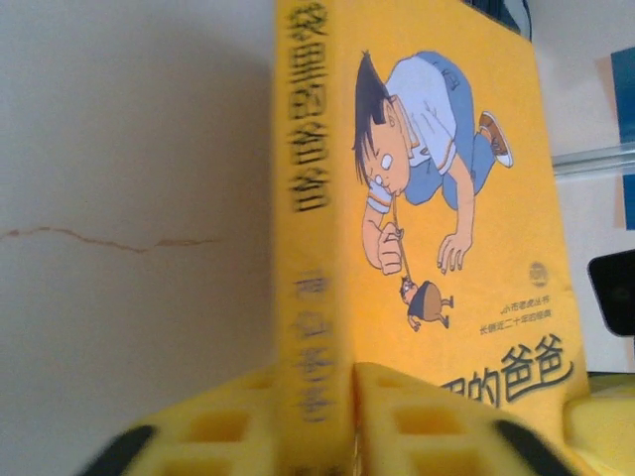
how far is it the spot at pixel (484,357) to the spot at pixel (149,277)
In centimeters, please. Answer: Estimated: 11.9 centimeters.
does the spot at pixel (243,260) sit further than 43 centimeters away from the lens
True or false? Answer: False
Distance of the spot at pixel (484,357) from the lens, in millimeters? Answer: About 129 millimeters from the camera.
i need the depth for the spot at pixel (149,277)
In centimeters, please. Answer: It's about 13.9 centimeters away.
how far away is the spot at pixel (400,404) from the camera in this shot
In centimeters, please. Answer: The camera is 7.0 centimeters from the spot at pixel (400,404).
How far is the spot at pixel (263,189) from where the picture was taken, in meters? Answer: 0.184 meters.
